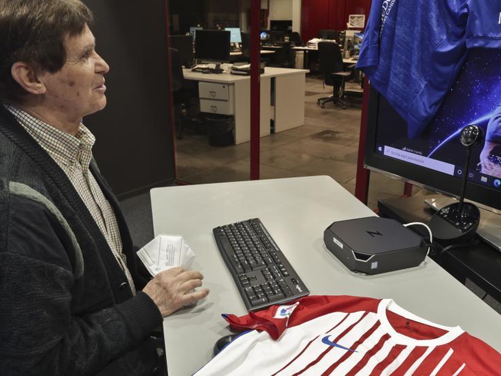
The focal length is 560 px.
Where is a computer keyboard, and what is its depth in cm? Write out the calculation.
Location: (258, 265)
Opposite edges: (226, 225), (286, 301)
Size in pixels = √((286 − 226)² + (301 − 225)²) = 97 px
Actual size ≈ 22.7 cm
Distance from the camera = focal length × actual size / size in pixels = 560 × 22.7 / 97 = 131.1 cm
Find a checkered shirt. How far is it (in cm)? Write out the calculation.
Location: (78, 174)
Opposite edges: (9, 106), (134, 291)
Size in pixels = √((134 − 9)² + (291 − 106)²) = 223 px
Actual size ≈ 50.3 cm
Distance from the camera = focal length × actual size / size in pixels = 560 × 50.3 / 223 = 126.3 cm
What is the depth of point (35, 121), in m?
1.163
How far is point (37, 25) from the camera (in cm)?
109.8
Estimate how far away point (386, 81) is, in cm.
174.7
